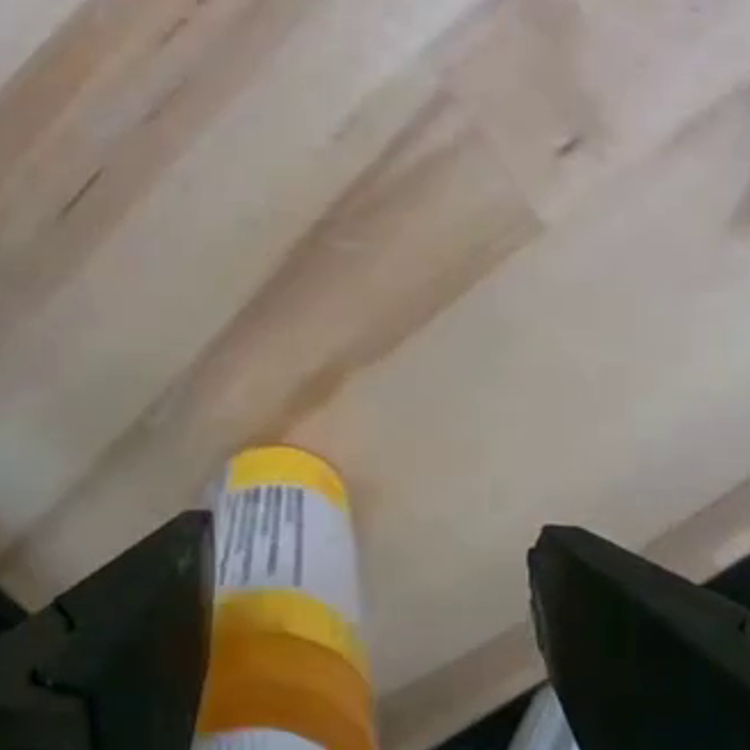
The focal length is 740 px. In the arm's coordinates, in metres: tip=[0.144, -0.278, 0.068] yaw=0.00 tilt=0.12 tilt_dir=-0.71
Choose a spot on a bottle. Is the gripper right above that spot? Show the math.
Bottle: at (277, 618)
Where the gripper would land: (333, 392)
Gap right in the image ≈ -0.016 m
Gap up in the image ≈ -0.013 m
Image right, in the arm's axes = (cos(yaw), sin(yaw)) = (cos(0.00), sin(0.00)) = (1.000, 0.000)
Image up, in the arm's axes = (-sin(yaw), cos(yaw)) = (0.000, 1.000)
Move = gap right × image right + gap up × image up = -0.016 × (1.000, 0.000) + (-0.013) × (0.000, 1.000) = (-0.016, -0.013) m
Target = tip + move = (0.144, -0.278) + (-0.016, -0.013) = (0.128, -0.291) m
Length of the move = √((-0.016)² + (-0.013)²) = 0.021 m
Lined up (within 0.02 m)? 0.021 ≥ 0.02, so no
